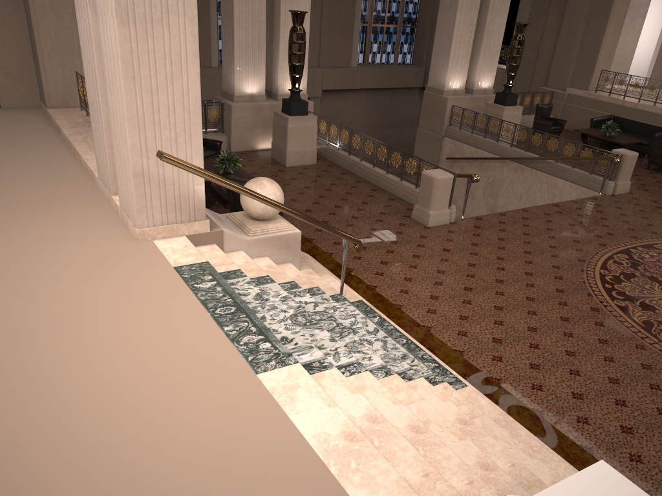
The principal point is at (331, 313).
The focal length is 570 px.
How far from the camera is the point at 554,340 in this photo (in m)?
6.42

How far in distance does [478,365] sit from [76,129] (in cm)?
689

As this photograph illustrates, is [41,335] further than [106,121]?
No

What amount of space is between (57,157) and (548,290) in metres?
6.85

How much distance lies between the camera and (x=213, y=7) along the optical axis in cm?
1722

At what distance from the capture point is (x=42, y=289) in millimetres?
4652

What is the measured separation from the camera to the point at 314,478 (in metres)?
3.10

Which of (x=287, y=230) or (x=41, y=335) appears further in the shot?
(x=287, y=230)

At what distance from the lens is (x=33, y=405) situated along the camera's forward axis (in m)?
3.43

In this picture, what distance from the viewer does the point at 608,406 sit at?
17.8ft

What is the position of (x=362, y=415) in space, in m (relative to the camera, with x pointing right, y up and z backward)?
(0.21, -0.68, -3.79)

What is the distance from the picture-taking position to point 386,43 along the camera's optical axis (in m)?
21.4

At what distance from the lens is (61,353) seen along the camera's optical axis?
391 centimetres

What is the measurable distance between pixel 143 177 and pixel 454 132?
11101 mm

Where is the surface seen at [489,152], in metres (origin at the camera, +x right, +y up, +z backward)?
(3.84, 3.89, -13.80)

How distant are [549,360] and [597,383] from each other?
1.71 ft

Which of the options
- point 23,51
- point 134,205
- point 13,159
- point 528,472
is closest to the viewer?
point 528,472

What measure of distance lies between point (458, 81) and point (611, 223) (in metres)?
6.78

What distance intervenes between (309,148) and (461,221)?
3815 mm

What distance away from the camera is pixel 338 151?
39.0ft

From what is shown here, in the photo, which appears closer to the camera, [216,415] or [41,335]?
[216,415]

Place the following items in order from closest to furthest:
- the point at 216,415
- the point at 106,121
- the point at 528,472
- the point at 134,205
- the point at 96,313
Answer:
1. the point at 216,415
2. the point at 528,472
3. the point at 96,313
4. the point at 134,205
5. the point at 106,121

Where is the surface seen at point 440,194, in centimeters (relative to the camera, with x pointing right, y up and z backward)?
(173, 188, -901)
